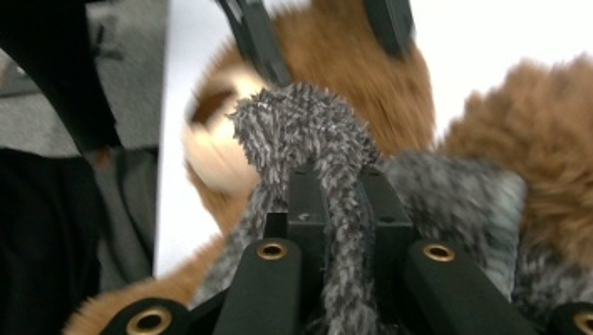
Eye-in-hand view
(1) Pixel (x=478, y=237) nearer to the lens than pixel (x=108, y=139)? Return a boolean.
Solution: True
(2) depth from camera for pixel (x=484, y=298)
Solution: Its depth is about 5.8cm.
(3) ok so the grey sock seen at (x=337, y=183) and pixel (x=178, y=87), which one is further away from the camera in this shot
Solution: Pixel (x=178, y=87) is further.
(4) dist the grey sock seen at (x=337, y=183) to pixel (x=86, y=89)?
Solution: Around 43.9cm.
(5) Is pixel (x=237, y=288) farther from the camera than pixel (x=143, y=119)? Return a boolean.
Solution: False
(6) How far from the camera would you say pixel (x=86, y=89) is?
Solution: Roughly 43.3cm from the viewpoint.
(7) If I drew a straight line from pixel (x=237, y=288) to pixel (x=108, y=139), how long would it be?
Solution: approx 51.5cm
